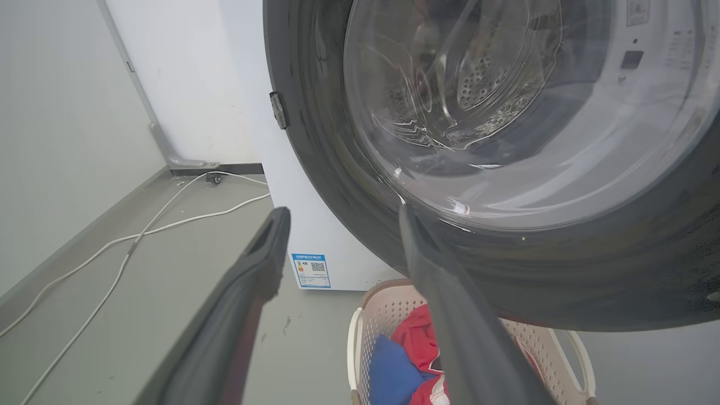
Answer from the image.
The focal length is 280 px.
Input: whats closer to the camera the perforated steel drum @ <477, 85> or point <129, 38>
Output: The perforated steel drum @ <477, 85>
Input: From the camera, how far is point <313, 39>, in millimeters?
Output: Approximately 307 mm
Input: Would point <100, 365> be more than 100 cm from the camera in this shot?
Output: No
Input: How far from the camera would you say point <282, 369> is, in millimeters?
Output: Approximately 524 mm
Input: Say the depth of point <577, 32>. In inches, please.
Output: Approximately 12.7 in
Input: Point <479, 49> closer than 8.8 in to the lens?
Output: No
